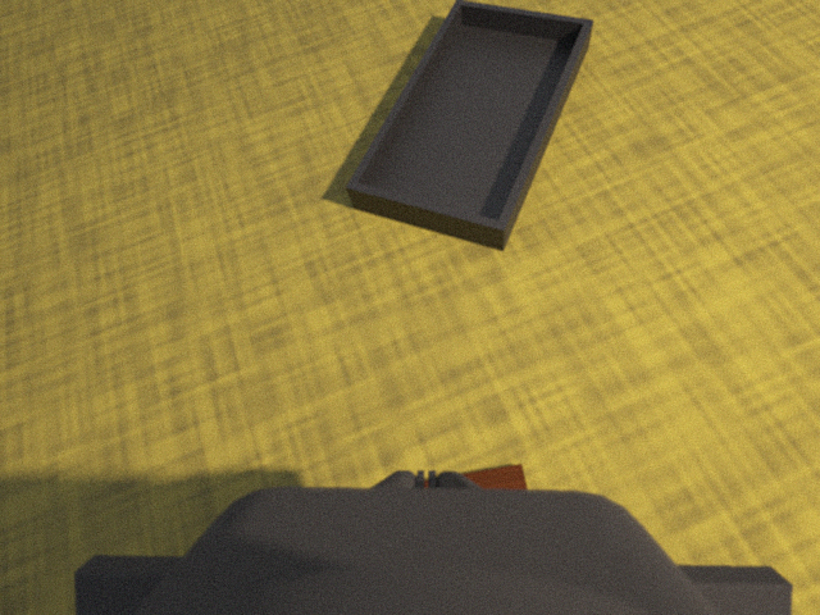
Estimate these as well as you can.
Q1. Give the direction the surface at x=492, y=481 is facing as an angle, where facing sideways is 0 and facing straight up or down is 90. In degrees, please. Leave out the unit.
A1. 90

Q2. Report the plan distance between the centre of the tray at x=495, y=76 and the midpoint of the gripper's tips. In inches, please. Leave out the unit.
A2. 7.2

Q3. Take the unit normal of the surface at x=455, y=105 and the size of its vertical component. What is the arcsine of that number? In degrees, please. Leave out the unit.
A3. 90

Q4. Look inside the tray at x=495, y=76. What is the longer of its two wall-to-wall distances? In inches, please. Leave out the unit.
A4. 5.0

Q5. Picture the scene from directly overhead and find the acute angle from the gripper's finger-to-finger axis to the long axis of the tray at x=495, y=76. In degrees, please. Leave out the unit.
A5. 67

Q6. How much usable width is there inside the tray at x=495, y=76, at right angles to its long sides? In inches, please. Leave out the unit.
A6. 2.6

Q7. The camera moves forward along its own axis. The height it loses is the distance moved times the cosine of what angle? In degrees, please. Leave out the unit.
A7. 29

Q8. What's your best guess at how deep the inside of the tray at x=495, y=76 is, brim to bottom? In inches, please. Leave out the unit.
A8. 0.5

